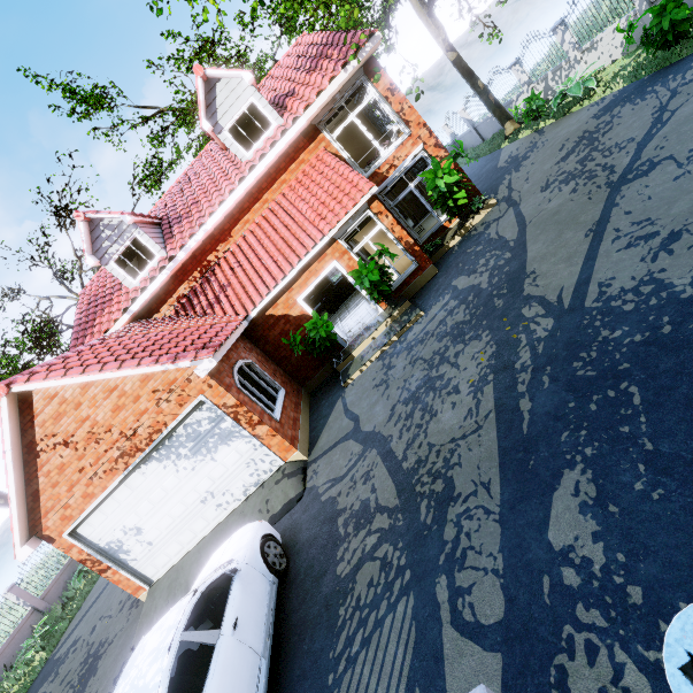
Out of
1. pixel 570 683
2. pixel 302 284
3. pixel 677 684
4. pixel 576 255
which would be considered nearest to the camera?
pixel 677 684

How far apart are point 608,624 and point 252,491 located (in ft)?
25.3

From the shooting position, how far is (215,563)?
6094 millimetres

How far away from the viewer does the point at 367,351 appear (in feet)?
35.7

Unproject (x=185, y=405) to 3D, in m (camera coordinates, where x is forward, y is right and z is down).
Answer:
(8.17, -3.62, 1.31)

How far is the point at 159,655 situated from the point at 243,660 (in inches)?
37.9

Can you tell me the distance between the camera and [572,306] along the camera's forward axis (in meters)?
5.70

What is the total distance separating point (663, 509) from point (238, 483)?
321 inches

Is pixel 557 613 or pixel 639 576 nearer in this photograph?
pixel 639 576

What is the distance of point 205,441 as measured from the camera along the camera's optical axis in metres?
8.58

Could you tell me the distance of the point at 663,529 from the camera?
2.94m

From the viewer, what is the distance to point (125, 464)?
845cm

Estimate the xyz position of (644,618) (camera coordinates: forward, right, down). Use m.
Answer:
(2.65, 2.10, 1.93)

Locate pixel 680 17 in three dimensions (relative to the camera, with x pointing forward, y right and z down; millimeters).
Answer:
(8950, 7976, -7860)

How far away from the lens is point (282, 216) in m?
12.2

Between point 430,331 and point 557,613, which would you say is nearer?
point 557,613

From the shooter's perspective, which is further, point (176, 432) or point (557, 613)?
point (176, 432)

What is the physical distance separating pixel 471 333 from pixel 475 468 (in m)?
3.27

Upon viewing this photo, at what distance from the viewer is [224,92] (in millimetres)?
11665

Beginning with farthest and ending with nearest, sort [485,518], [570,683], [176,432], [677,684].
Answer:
[176,432] → [485,518] → [570,683] → [677,684]

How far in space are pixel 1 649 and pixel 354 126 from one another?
85.2 ft

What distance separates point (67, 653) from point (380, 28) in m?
30.6

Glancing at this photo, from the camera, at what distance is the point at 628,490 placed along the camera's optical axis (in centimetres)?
332
